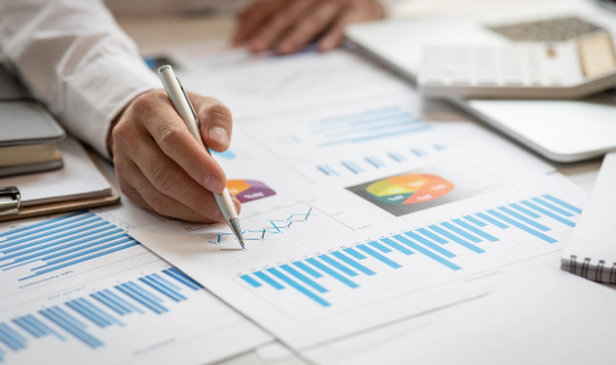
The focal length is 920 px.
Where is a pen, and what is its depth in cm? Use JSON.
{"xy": [196, 133], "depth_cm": 57.6}
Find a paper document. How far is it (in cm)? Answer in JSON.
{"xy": [368, 220], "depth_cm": 58.0}
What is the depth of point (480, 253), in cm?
54.6
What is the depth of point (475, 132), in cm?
71.2
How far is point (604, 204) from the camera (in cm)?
58.2
